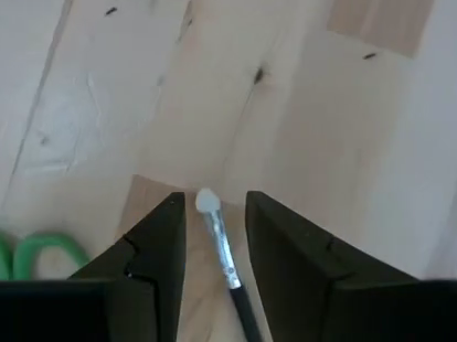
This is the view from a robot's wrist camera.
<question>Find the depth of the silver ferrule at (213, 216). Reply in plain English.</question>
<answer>The distance between the lens and the silver ferrule is 137mm.</answer>
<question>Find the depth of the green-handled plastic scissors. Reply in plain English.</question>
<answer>The distance between the lens and the green-handled plastic scissors is 133mm.</answer>
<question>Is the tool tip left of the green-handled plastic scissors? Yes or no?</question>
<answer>no</answer>
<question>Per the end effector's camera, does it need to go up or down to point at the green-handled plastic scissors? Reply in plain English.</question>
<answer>In my own camera frame, to point at the green-handled plastic scissors I have to go down.</answer>
